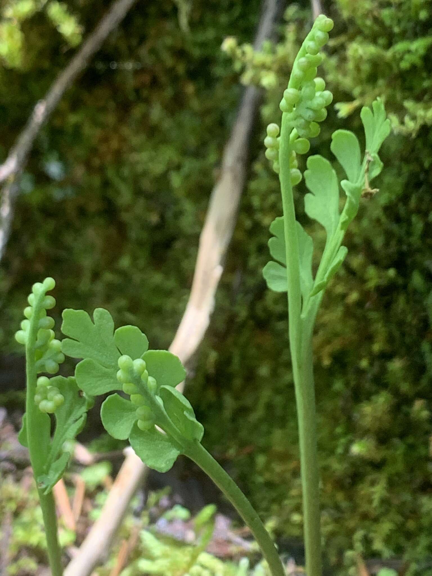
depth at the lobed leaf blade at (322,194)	8 cm.
